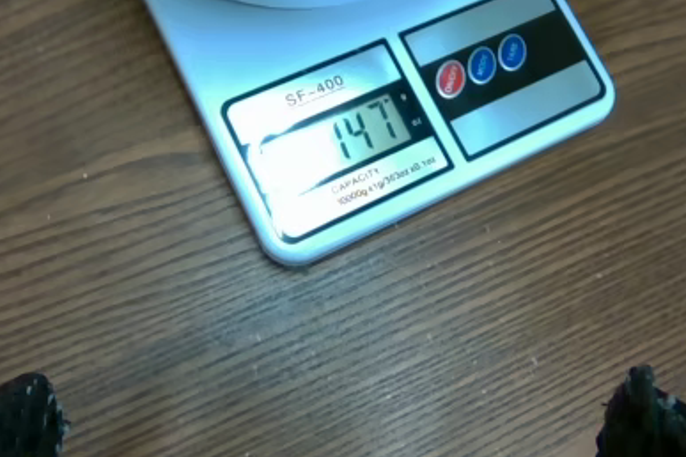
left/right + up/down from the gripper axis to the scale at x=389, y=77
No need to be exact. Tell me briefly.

Slide 2 cm to the right and 2 cm up.

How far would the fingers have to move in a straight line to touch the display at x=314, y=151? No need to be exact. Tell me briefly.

About 12 cm from the display at x=314, y=151.

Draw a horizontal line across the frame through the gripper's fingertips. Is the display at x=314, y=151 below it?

No.

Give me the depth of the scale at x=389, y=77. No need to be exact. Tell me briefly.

I'd estimate 21 cm.

